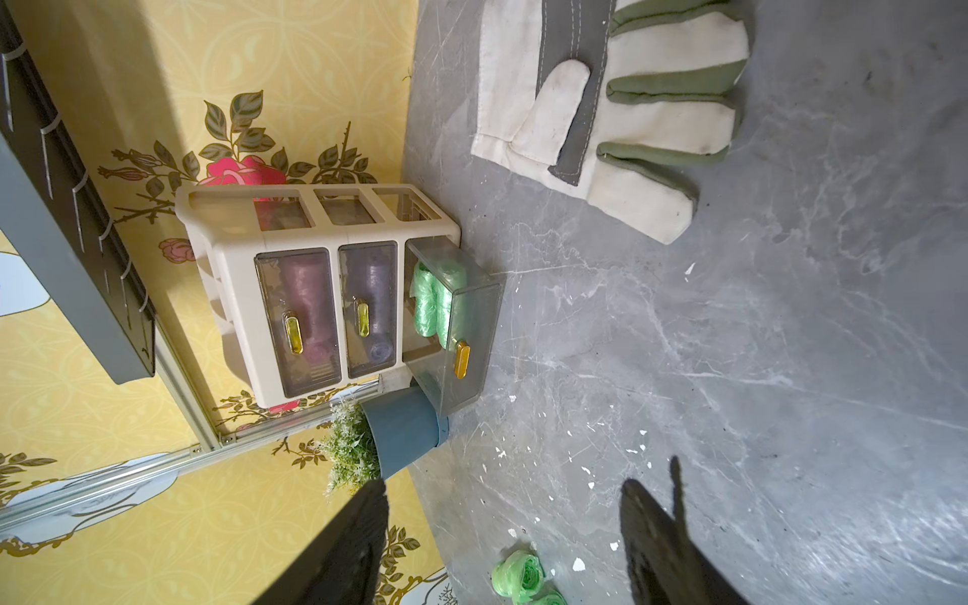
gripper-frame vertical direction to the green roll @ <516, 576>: Down.
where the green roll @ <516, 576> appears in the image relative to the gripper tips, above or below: Below.
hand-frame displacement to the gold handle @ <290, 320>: Left by 21.7cm, down by 8.6cm and forward by 24.8cm.
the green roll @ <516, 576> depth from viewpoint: 43.1cm.
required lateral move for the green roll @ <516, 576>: Right.
